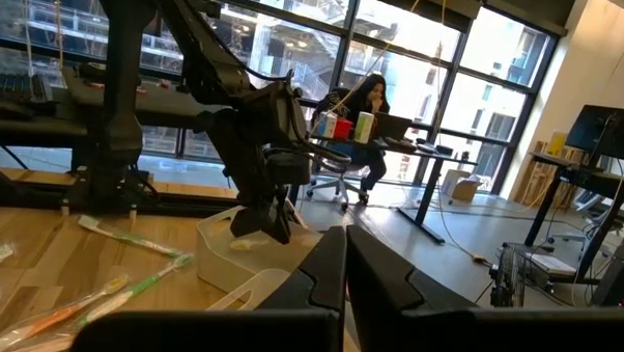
[INFO] the spot at <412, 102> depth: 4.0m
[INFO] far object the spot at <595, 131> vs the spot at <511, 119>: the spot at <511, 119>
[INFO] the spot at <473, 85> observed depth: 4.2m
[INFO] the spot at <485, 73>-the spot at <92, 106> closer to camera: the spot at <92, 106>
[INFO] real distance the spot at <412, 102> to the spot at <92, 106>: 3.7m
[INFO] lens-to-spot at <468, 120> distance: 4.4m
